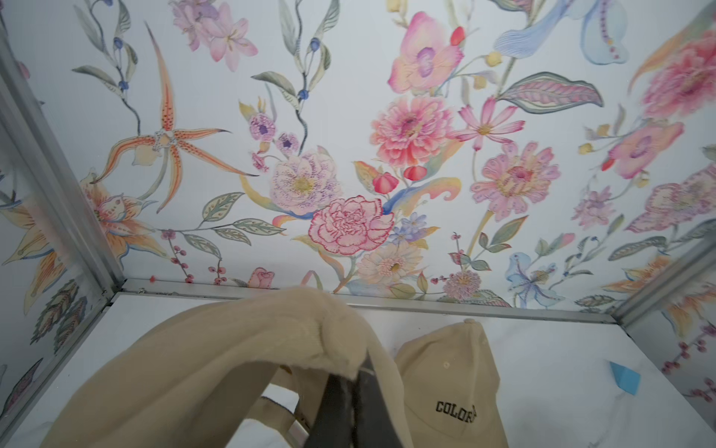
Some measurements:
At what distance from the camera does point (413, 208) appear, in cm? Roughly 45.4 centimetres from the viewpoint.
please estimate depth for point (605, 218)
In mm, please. About 504 millimetres.
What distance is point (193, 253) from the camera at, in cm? I'd estimate 47.0 centimetres.
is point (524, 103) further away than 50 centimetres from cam No
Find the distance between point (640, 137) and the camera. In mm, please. About 407 millimetres from the camera.
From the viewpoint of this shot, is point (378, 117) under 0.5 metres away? Yes
